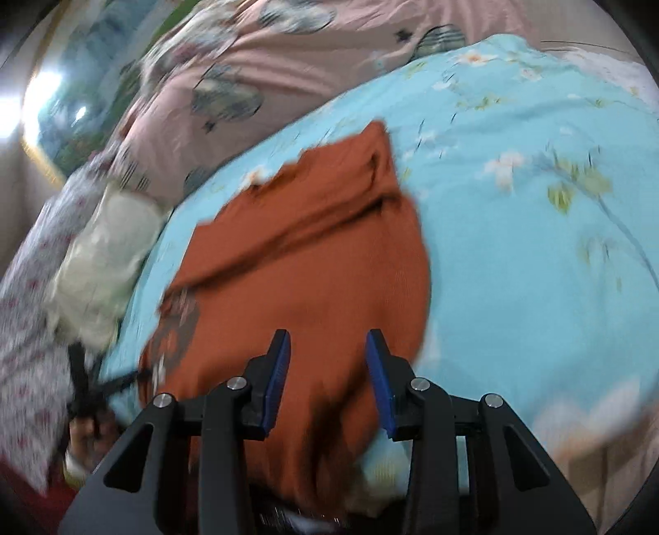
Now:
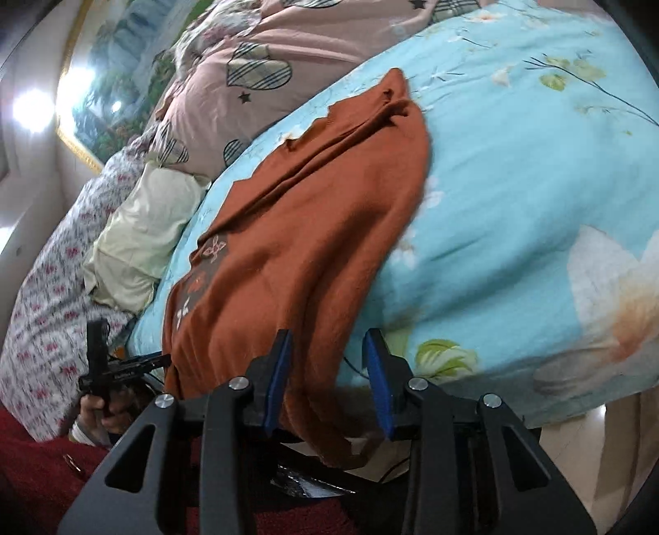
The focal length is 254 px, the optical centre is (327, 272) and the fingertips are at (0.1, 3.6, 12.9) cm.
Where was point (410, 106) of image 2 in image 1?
[402, 199]
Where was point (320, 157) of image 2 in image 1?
[300, 234]
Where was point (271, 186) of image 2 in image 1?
[244, 256]
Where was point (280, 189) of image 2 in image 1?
[255, 262]
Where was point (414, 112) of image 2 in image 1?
[407, 207]
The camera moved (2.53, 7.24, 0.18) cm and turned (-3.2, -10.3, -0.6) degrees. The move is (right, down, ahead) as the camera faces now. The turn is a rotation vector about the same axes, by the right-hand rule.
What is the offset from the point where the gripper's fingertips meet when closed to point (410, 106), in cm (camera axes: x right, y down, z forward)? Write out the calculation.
Match in image 1: (402, 199)
Lens distortion: too large to triangulate
Estimated depth ≈ 16.6 cm
Right of the camera ≈ 6.7 cm
Down from the camera ≈ -13.5 cm
From the fingertips = (right, down, depth) - fingertips = (6.7, -13.5, 16.6) - (0.1, 3.6, 12.9) = (6.6, -17.1, 3.7) cm
Is that point where the fingertips would close? no
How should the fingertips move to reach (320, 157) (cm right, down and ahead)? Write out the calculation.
Match in image 1: (300, 234)
Lens distortion: too large to triangulate
Estimated depth ≈ 24.5 cm
Right of the camera ≈ -0.7 cm
Down from the camera ≈ -12.0 cm
From the fingertips = (right, down, depth) - fingertips = (-0.7, -12.0, 24.5) - (0.1, 3.6, 12.9) = (-0.8, -15.6, 11.6) cm
Is that point where the fingertips would close? no
